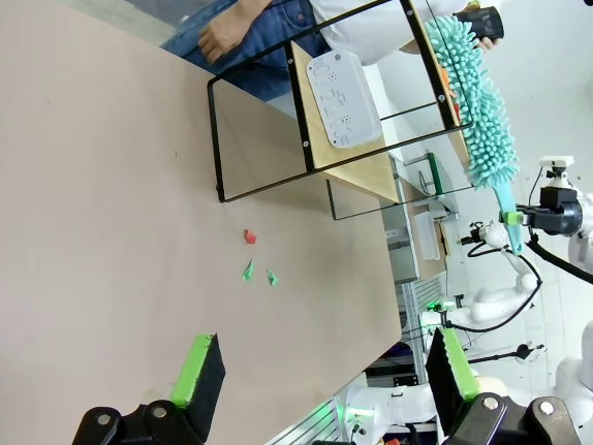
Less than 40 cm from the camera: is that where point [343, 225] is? Nope.
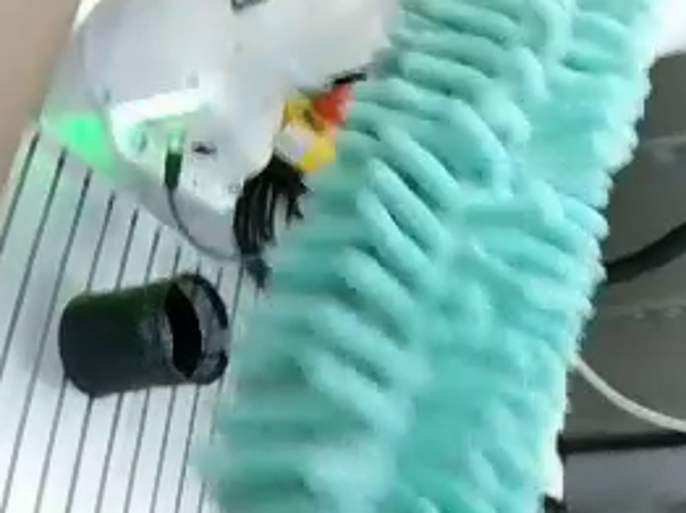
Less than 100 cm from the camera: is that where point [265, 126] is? Yep.
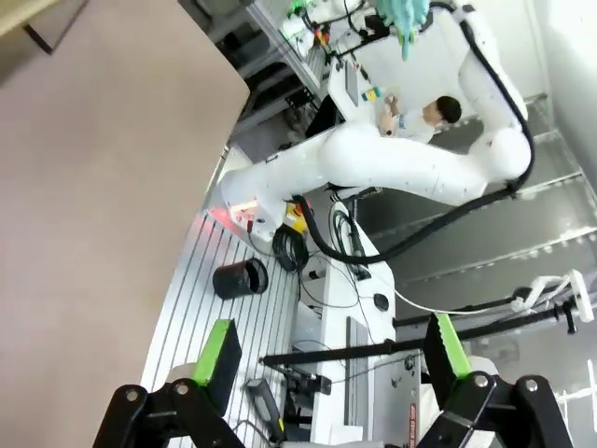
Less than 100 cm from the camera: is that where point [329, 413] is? Yep.
